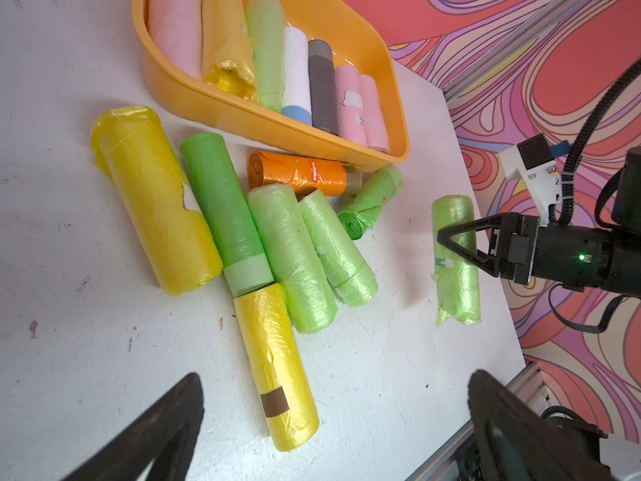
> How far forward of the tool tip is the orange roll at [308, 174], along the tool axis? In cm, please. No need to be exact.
25
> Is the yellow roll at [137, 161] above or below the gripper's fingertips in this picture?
Above.
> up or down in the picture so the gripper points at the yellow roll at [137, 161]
up
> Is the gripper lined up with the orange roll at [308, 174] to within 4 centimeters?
Yep.
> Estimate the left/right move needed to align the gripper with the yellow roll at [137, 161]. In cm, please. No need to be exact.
15 to the left
